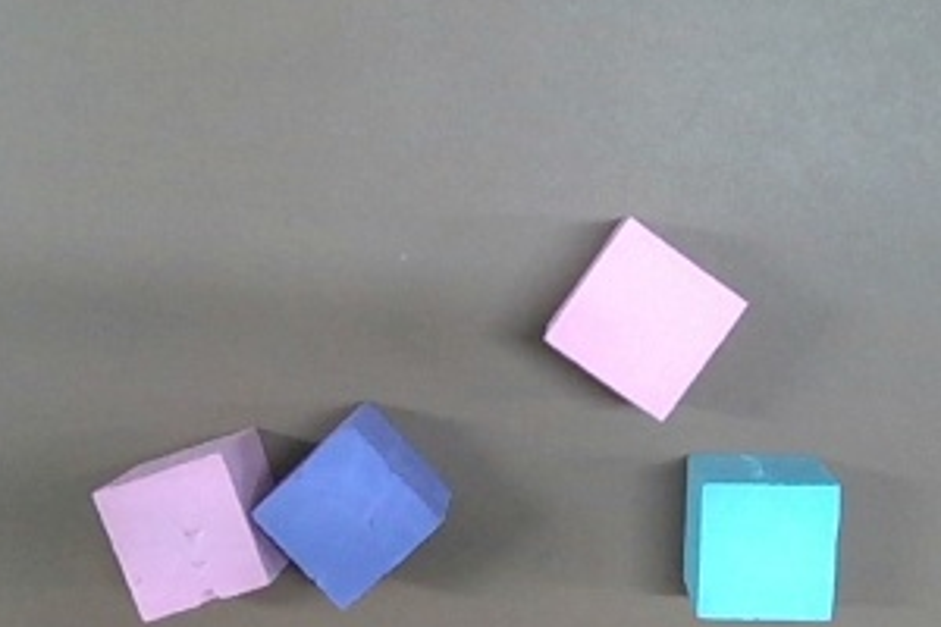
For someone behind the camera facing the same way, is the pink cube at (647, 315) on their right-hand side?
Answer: Yes
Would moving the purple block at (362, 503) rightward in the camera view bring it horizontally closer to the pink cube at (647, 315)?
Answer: Yes
